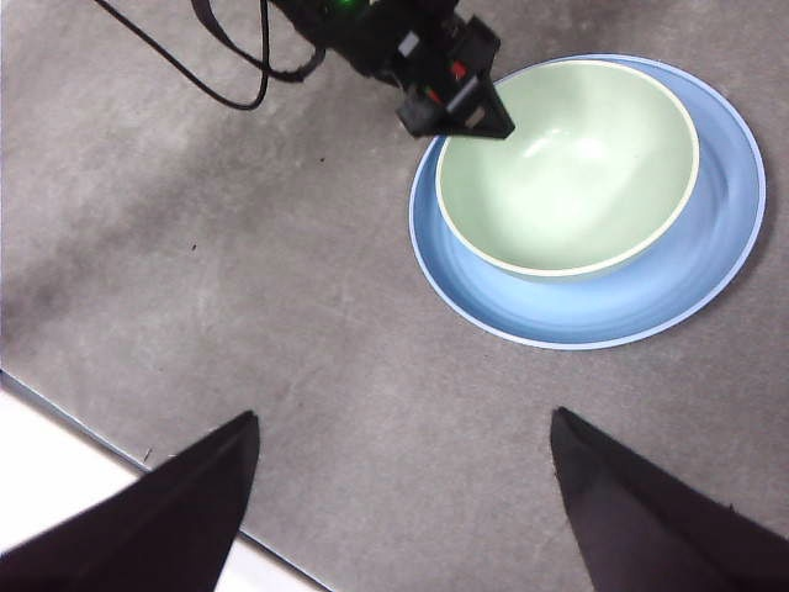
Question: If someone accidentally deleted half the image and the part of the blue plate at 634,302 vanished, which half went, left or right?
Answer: Right

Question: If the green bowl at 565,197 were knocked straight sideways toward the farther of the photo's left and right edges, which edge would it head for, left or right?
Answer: Left

